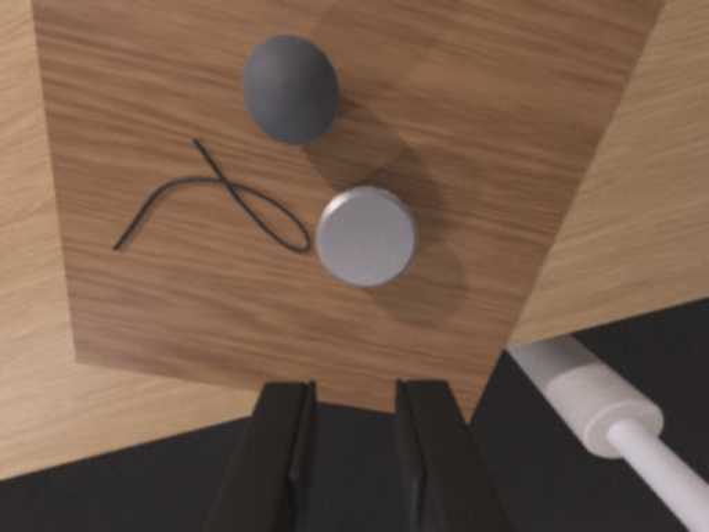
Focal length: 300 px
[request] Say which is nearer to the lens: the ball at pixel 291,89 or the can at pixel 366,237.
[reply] The ball.
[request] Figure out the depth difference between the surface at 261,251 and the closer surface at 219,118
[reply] 40 mm.
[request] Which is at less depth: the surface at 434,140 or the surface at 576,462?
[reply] The surface at 434,140.
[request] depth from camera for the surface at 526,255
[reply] 288 mm.
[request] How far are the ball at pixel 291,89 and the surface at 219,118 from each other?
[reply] 98 mm.
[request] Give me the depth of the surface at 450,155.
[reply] 256 mm.
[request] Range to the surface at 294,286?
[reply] 296 mm.
